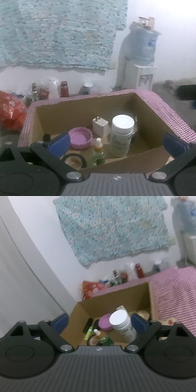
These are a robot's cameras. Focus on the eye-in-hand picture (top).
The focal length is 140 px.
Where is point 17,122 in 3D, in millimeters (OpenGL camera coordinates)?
(-623, -177, -985)

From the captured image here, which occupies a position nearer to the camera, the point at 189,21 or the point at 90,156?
the point at 90,156

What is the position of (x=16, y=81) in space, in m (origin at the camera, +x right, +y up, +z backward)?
(-0.970, 0.194, -1.524)

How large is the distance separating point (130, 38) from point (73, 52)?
668 mm

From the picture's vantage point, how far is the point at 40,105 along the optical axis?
1.603ft

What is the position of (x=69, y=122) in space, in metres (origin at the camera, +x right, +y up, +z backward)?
(-0.108, -0.088, -0.530)

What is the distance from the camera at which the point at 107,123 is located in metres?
0.51

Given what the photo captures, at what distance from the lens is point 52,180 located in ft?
0.18

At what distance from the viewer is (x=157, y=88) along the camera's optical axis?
6.141 ft

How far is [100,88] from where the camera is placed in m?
1.76

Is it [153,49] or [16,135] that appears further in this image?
[153,49]

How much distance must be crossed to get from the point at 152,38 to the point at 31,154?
155.9 cm

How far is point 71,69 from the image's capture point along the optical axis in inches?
64.52

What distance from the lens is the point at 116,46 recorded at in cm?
158.2

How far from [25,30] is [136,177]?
1604 millimetres

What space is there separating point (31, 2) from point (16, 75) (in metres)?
0.82

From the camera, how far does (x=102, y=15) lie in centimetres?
134.6

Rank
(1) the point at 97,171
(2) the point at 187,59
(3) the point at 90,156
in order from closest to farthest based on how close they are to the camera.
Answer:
(1) the point at 97,171
(3) the point at 90,156
(2) the point at 187,59

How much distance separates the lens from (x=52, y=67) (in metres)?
1.57

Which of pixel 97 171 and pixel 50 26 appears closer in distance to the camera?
pixel 97 171

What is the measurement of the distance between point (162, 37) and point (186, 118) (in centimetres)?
107.0

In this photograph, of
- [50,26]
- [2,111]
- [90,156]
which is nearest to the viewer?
[90,156]

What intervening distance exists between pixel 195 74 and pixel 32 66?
8.527ft
